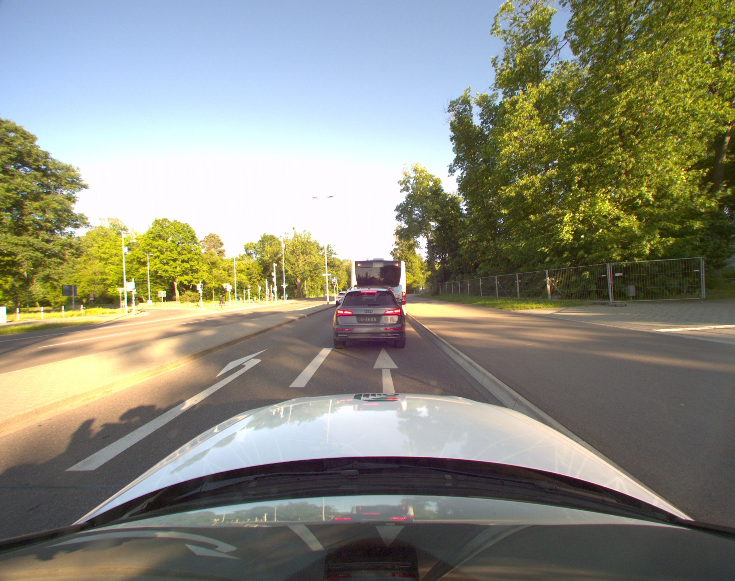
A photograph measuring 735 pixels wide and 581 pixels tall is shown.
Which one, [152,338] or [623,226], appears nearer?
[152,338]

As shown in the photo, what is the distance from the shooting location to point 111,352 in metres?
6.70

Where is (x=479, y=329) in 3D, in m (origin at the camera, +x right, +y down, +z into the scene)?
(3.38, 1.25, 8.67)

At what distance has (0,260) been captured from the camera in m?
29.0

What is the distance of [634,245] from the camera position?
14.2 metres

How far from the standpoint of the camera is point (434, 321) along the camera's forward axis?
11.2 metres

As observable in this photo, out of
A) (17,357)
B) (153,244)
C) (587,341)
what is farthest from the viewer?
(153,244)

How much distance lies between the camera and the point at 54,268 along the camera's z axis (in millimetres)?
26251

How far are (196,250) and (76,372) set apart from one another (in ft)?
254

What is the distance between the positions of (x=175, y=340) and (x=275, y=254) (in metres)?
74.5

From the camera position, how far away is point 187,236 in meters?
67.5

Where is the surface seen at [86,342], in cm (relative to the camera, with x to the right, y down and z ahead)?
(-963, 178, 925)

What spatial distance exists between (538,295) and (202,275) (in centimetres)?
7544

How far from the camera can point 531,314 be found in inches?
463

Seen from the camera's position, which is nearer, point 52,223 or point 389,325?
point 389,325

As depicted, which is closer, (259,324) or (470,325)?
(470,325)

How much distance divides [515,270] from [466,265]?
11.5 meters

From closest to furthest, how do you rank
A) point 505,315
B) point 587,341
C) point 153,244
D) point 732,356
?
point 732,356 → point 587,341 → point 505,315 → point 153,244

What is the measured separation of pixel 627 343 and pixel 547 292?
13294 millimetres

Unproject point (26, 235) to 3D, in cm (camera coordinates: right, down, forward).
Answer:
(-3207, -484, 2546)

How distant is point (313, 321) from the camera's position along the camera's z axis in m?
14.1

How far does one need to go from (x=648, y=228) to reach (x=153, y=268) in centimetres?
8272

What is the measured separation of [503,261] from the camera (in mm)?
23482
